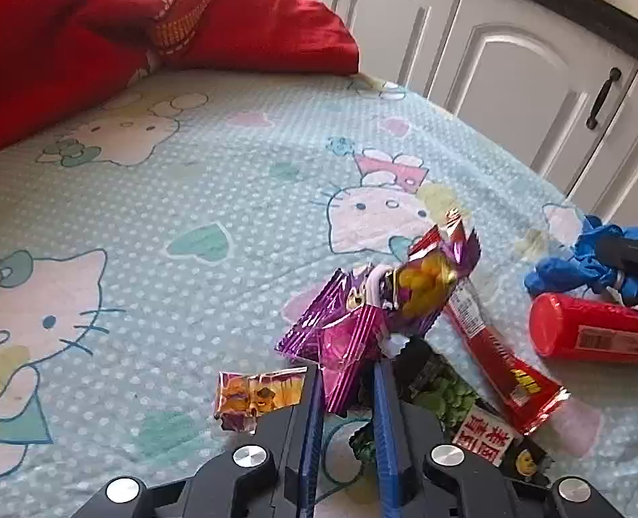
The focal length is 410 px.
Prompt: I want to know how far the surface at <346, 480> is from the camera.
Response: 133 mm.

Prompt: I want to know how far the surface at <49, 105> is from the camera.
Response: 248 mm.

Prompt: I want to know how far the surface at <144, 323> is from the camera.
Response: 164 mm.

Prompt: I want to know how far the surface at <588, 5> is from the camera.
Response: 489 mm.

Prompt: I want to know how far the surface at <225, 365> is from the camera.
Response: 159 mm.

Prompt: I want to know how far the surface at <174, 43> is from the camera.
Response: 317 mm.

